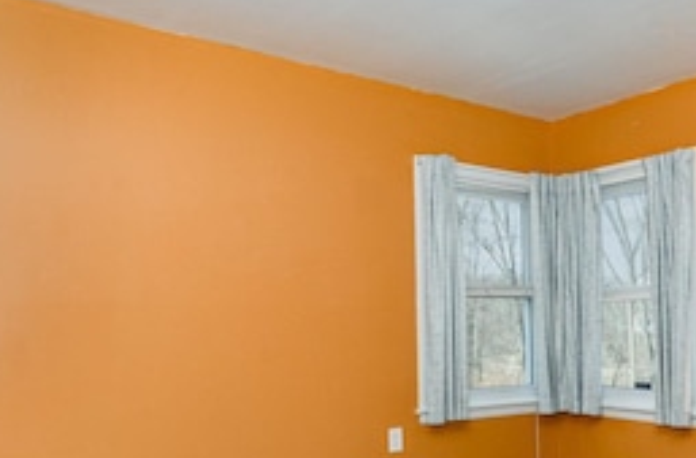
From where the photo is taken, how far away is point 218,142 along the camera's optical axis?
347cm

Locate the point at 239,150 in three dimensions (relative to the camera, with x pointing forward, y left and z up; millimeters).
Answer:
(3517, 437, 315)

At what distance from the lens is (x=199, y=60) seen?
348cm

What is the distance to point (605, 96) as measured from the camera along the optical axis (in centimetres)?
396

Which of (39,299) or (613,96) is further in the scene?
(613,96)

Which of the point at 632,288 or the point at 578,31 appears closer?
the point at 578,31

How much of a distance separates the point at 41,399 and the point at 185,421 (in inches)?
20.9

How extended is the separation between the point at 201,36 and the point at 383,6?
83cm

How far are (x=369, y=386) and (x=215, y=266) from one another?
909 millimetres

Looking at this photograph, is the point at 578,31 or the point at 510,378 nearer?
the point at 578,31

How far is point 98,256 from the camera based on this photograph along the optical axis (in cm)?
315

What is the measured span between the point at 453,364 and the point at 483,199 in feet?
3.28

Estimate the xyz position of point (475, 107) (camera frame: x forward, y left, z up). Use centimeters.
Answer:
(420, -70, 64)

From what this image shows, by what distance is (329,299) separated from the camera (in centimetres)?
362

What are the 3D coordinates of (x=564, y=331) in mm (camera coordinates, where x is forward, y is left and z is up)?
(4023, -1180, -557)

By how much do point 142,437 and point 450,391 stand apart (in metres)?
1.45

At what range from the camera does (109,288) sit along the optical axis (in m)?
3.15

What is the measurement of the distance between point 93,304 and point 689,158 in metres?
2.66

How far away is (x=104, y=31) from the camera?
330 centimetres

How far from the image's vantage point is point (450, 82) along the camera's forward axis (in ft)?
12.8

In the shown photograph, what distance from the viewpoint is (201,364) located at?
3.29 metres
